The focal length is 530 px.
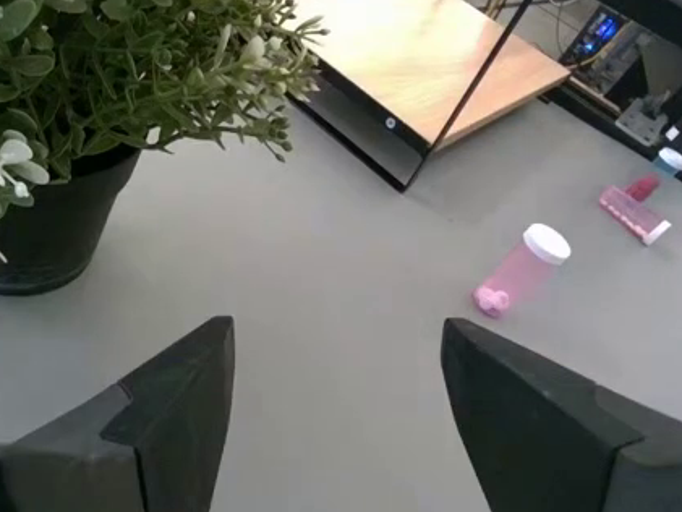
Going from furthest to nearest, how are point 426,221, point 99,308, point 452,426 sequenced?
point 426,221
point 452,426
point 99,308

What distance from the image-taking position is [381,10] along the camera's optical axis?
50.3 cm

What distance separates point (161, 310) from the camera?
248 millimetres

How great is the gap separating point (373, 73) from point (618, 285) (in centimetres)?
24.6

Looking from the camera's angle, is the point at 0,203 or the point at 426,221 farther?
the point at 426,221

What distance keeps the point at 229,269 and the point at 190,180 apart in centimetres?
6.8

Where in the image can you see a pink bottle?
[520, 269]

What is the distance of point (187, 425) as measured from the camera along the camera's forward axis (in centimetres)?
7.2

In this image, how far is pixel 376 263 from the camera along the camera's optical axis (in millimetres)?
327

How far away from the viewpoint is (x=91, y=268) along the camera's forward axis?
0.247 meters

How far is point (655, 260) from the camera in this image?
47.0 cm

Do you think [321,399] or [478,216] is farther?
[478,216]

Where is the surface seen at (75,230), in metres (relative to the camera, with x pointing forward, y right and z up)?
(0.195, -0.104, 0.010)

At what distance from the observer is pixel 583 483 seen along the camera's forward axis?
6.6 cm

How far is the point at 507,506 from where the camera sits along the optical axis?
0.277 ft

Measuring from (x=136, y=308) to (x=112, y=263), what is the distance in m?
0.029

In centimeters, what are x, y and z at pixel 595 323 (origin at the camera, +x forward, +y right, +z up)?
(37.3, 17.2, -4.6)

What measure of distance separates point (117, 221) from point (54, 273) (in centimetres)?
6.1
